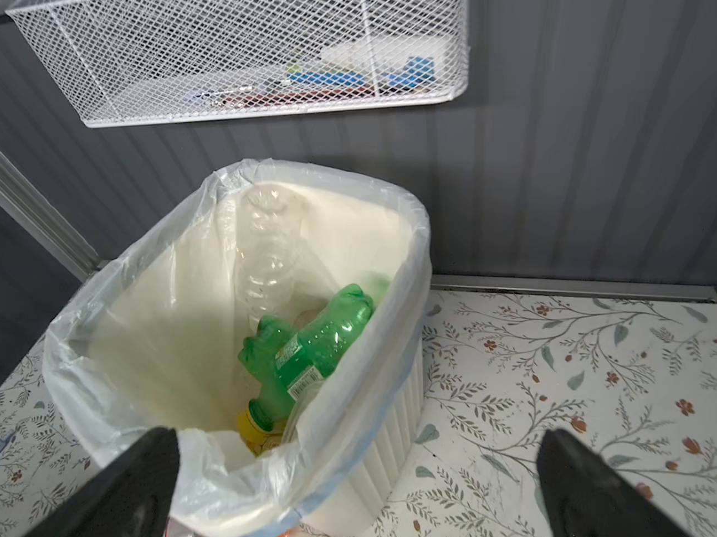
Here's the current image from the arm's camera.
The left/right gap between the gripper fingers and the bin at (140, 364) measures 18.6 centimetres left.
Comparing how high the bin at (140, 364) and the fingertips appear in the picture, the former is higher.
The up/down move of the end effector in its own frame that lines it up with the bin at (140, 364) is 15.2 centimetres down.
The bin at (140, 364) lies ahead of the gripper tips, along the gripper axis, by 18.2 centimetres.
